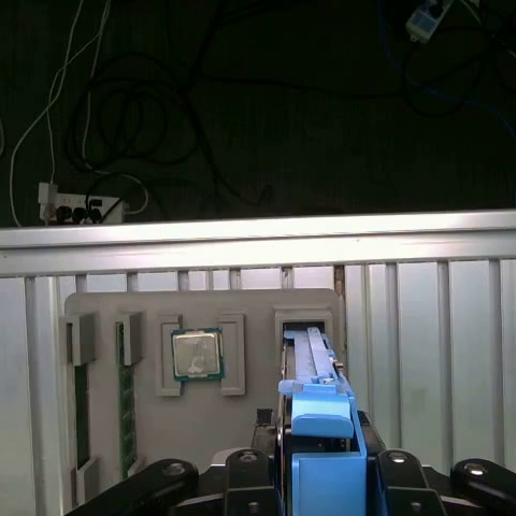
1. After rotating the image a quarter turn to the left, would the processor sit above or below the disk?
below
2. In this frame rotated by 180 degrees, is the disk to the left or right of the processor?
left
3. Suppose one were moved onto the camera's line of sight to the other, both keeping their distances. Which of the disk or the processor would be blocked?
the processor
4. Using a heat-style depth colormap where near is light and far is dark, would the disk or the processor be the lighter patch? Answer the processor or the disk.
the disk
